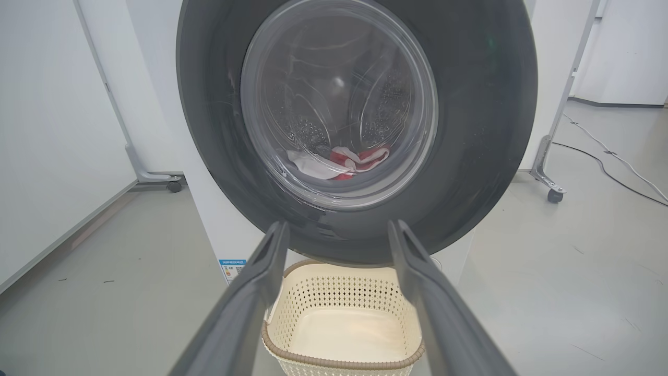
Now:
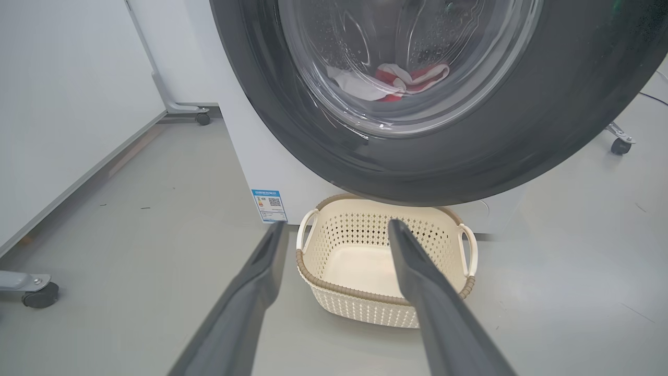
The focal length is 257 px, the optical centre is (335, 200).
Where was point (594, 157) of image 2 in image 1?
[535, 206]
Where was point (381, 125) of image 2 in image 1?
[335, 200]
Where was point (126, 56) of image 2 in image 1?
[101, 131]
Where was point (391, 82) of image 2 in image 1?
[343, 163]
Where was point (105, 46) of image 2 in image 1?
[80, 123]
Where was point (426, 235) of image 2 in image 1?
[388, 293]
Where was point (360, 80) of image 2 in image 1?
[316, 162]
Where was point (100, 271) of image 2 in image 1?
[55, 354]
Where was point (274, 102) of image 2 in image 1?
[239, 183]
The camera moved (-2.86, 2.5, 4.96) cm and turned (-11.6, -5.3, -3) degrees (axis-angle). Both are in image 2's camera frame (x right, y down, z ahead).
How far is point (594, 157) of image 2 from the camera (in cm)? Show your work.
Match in image 1: (535, 206)
Lens distortion: too large to triangulate
Depth by eye ≈ 83.3 cm
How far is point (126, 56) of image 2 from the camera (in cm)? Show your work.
Match in image 1: (101, 131)
Lens distortion: too large to triangulate
Depth by eye ≈ 86.6 cm
